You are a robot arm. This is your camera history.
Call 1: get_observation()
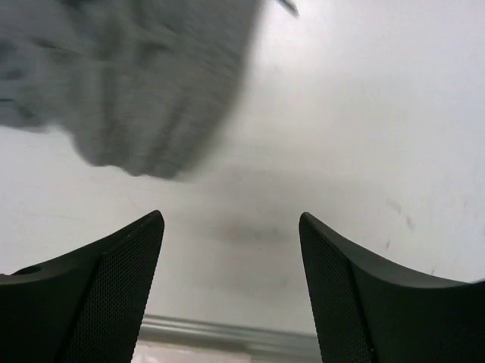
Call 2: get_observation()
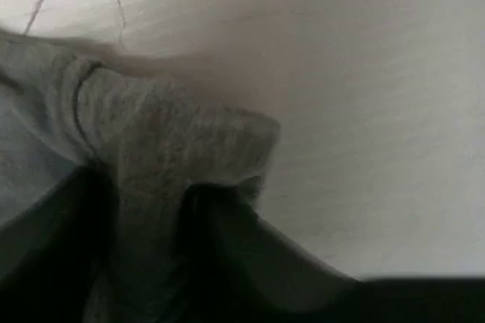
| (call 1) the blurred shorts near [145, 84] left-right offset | Left 67 millimeters |
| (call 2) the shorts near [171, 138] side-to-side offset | Right 6 millimeters |
